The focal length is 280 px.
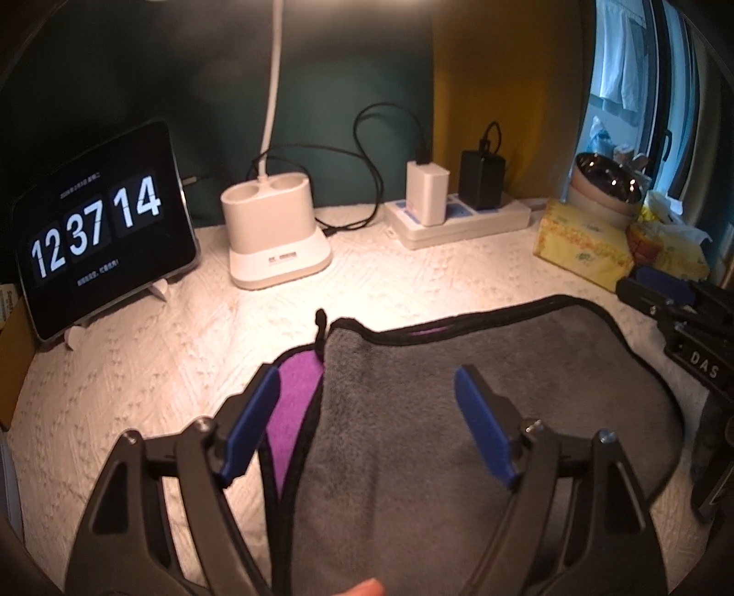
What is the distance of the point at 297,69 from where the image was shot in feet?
0.675

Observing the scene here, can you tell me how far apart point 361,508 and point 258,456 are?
6.6 centimetres

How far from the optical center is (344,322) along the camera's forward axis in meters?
0.158

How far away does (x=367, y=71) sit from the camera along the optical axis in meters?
0.222

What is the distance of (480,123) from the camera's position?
0.292 metres

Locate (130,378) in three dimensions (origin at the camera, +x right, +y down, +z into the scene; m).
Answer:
(-0.192, 0.068, 0.163)

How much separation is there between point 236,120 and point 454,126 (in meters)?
0.264

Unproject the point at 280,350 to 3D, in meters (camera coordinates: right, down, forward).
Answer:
(-0.060, 0.039, 0.194)

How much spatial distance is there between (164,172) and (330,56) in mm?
208

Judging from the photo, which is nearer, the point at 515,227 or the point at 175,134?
the point at 175,134

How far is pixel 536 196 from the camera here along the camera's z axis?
360mm

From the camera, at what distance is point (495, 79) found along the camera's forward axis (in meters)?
0.243

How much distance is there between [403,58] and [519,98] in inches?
6.30

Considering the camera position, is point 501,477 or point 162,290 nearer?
point 501,477

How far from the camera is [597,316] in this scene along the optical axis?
196 millimetres

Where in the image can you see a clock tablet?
[106, 229]

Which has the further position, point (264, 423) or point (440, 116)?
point (440, 116)

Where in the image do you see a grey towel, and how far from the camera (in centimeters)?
[413, 428], 14.2 centimeters

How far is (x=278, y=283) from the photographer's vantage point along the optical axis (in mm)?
249
